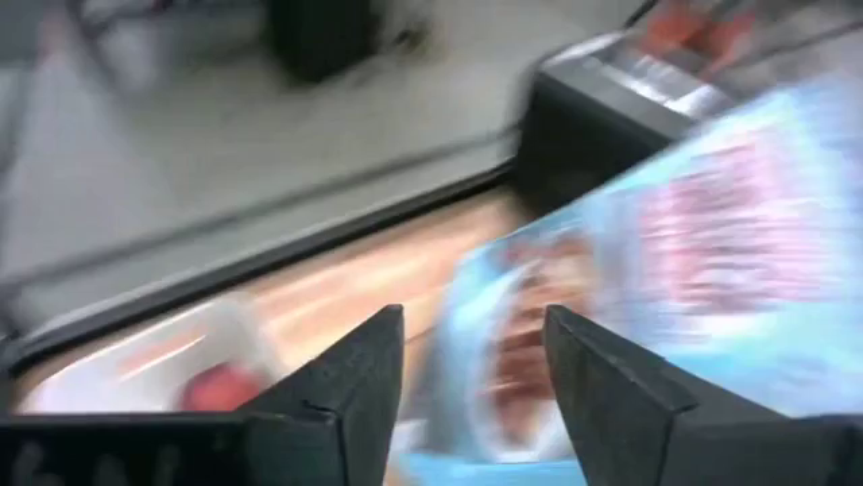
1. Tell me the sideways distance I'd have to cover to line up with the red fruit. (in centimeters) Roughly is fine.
Left: 15 centimeters.
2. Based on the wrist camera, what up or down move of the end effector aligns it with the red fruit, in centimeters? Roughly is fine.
Down: 13 centimeters.
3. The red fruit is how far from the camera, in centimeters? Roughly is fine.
Around 29 centimeters.
